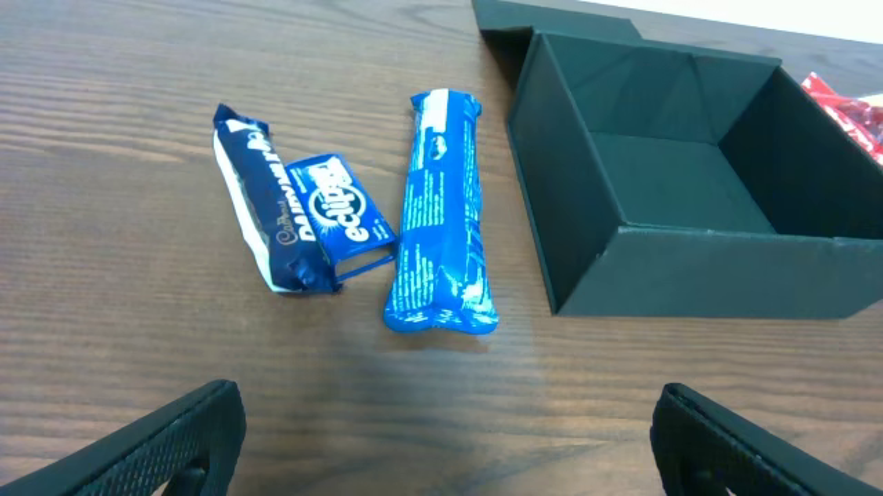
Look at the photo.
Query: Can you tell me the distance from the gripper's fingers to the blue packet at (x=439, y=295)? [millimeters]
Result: 126 mm, roughly.
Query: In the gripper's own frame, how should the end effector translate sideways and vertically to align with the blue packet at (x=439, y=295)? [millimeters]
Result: Shift 2 mm left and 46 mm down.
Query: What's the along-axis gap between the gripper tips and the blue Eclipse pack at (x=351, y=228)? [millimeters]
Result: Still 154 mm.
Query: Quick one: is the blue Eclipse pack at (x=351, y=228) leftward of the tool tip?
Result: yep
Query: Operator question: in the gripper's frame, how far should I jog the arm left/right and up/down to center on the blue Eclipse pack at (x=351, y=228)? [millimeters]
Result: It's 51 mm left and 26 mm down.
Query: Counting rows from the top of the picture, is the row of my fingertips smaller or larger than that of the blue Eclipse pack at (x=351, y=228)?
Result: The row number is larger for the fingertips.
